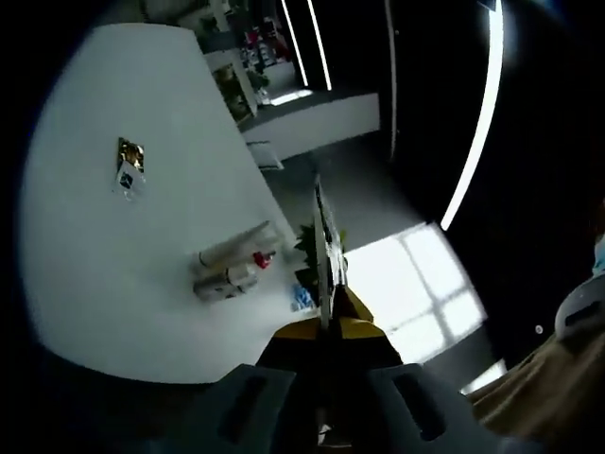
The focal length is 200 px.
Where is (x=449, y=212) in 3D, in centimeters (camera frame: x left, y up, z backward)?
(-153.5, 24.0, -205.8)

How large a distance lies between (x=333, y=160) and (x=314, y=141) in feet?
2.282

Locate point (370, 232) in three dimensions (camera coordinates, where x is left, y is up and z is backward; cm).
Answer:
(-66.3, 0.1, -272.2)

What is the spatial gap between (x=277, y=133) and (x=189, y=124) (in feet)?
7.837

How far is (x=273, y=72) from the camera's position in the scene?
12.989 ft

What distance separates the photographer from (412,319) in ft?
6.837

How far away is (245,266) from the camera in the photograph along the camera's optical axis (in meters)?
0.297

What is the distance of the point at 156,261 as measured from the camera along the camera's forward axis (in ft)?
0.720

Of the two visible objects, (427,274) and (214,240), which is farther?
(427,274)

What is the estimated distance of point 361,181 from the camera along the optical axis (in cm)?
313.0

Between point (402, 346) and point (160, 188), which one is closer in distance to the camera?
point (160, 188)

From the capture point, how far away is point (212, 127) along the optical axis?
0.591m

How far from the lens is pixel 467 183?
1611 millimetres

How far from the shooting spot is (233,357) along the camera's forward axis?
305 mm

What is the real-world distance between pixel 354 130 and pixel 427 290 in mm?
2517

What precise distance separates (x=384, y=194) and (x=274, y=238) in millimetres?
2893

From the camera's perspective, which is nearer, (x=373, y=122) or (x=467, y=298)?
(x=467, y=298)

